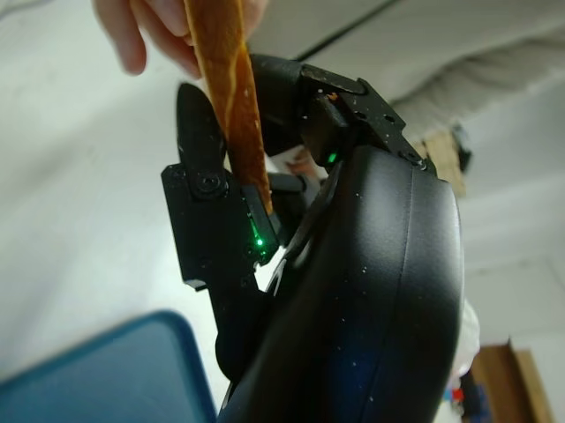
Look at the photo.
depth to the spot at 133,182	238 millimeters
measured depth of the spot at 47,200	179 millimeters
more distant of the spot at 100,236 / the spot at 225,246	the spot at 100,236
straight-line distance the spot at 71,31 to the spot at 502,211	4733 millimeters
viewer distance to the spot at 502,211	3593 millimeters
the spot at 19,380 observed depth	137 millimeters
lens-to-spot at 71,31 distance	230 millimeters
